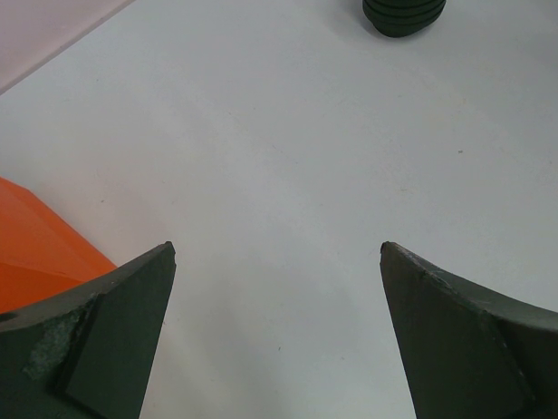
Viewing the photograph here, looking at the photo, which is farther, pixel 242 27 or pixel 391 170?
pixel 242 27

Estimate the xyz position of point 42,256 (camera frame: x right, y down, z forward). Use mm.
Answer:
(-167, 33, 247)

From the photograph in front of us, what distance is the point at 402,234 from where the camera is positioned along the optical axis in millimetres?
328

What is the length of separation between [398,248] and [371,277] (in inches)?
7.56

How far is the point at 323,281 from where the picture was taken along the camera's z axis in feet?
1.065

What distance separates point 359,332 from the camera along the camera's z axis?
30.6 cm

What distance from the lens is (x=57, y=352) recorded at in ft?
0.236

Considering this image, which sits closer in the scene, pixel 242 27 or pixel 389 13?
pixel 389 13

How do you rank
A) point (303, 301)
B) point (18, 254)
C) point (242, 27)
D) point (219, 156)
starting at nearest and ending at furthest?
1. point (18, 254)
2. point (303, 301)
3. point (219, 156)
4. point (242, 27)

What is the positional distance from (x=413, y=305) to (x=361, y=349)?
0.683 feet

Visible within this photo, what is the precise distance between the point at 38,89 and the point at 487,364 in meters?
0.563

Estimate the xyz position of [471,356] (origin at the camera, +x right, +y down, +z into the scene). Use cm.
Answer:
(4.4, 3.4, 8.0)

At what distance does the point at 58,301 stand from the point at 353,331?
263 millimetres

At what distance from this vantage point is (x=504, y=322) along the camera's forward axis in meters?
0.069

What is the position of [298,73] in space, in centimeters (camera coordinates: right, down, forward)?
(2.2, -15.6, 40.6)

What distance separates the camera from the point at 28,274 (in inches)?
8.48

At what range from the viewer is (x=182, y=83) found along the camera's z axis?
0.428 meters

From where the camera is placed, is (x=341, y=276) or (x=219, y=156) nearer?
(x=341, y=276)

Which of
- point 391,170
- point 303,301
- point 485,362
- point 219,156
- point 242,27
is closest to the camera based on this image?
point 485,362

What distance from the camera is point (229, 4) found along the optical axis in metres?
0.459

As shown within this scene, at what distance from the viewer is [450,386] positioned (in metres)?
0.090

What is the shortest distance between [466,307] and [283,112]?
1.109ft

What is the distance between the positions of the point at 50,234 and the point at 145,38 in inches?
11.55
